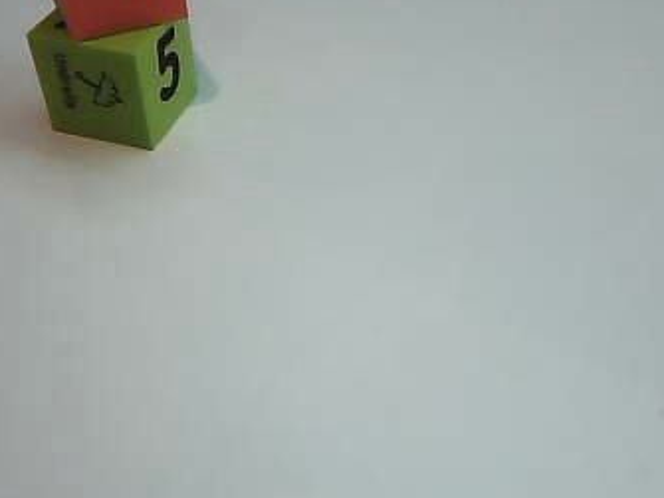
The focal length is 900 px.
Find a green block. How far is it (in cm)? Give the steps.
Location: (119, 88)
Edge pixels: (37, 76), (194, 86)
Span in pixels = √((194 − 37)² + (86 − 76)²) = 157 px
Actual span ≈ 7.1 cm
Distance from the camera = focal length × actual span ÷ span in pixels = 900 × 7.1 ÷ 157 = 40.7 cm
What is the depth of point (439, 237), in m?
0.37
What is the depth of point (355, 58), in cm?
47.1
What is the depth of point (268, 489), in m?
0.28
